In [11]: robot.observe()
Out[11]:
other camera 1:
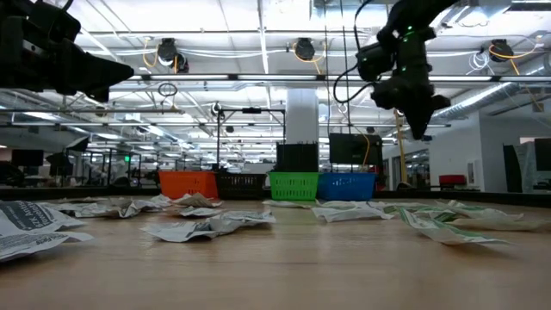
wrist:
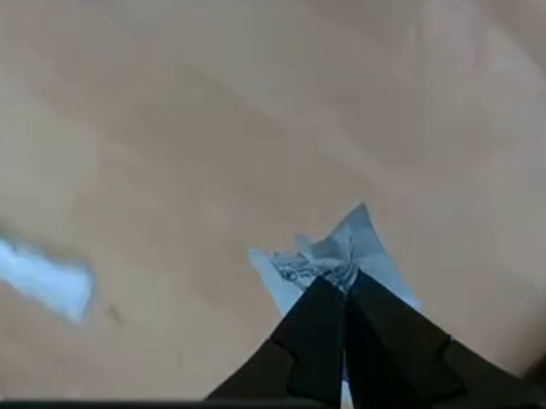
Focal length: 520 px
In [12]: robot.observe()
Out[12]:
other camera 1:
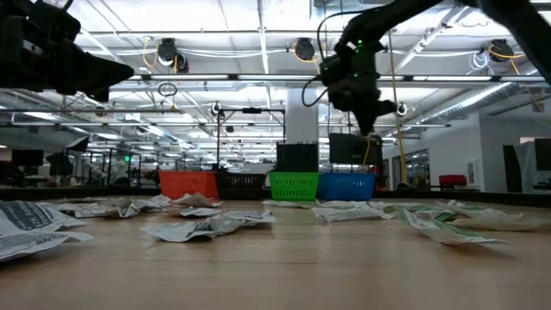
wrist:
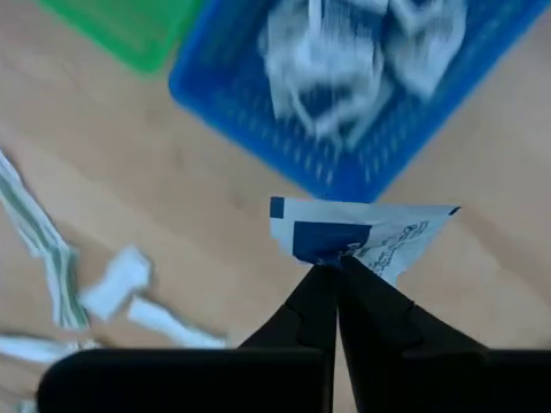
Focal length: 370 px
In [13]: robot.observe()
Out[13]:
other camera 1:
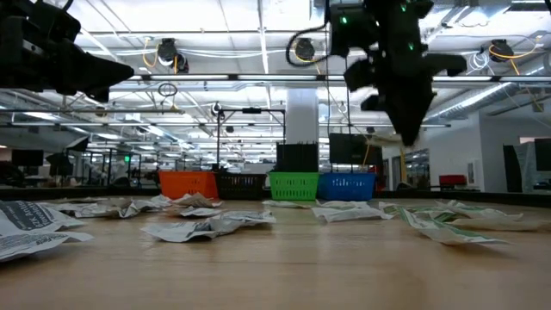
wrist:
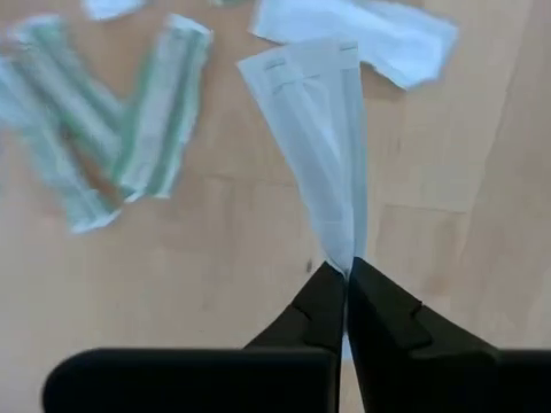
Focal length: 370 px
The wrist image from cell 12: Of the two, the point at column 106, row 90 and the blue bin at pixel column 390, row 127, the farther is the point at column 106, row 90.
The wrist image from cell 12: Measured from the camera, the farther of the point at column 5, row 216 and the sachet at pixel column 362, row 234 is the point at column 5, row 216.
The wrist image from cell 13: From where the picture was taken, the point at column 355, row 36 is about 16 centimetres away.
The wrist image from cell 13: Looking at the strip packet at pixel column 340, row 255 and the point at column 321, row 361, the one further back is the strip packet at pixel column 340, row 255.
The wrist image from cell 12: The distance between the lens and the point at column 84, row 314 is 33 centimetres.
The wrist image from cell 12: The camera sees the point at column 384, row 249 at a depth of 10 centimetres.
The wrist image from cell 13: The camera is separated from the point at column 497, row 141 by 17 centimetres.
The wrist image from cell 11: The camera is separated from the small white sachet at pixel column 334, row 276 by 10 centimetres.
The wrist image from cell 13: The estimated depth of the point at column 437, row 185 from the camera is 18 centimetres.
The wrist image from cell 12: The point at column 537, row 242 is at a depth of 23 centimetres.
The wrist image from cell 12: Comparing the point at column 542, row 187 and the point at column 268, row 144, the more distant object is the point at column 542, row 187.
